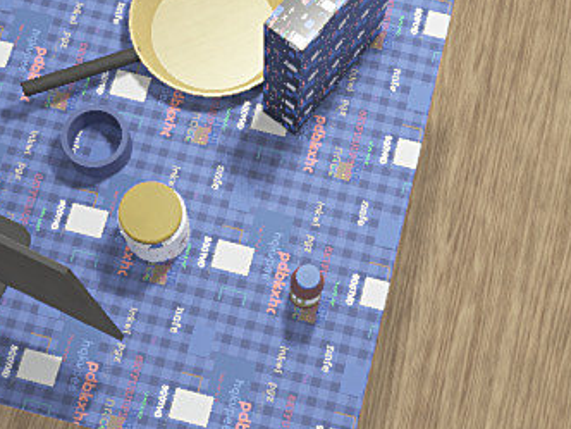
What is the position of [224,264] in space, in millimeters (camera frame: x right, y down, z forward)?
(-84, 69, 1331)

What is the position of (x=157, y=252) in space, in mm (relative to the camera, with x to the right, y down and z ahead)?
(-169, 50, 1272)

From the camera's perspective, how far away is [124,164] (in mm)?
1362

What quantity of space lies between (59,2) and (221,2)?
241mm

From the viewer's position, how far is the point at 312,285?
1220mm

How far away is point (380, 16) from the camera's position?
136.7 centimetres

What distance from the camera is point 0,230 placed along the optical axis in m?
1.327

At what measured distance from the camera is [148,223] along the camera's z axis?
4.074ft

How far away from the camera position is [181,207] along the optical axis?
4.102 feet

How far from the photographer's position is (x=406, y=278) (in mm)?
1949

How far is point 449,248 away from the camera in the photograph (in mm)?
1969

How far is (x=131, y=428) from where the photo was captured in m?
1.264

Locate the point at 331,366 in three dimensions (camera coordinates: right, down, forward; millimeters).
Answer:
(61, 203, 1294)
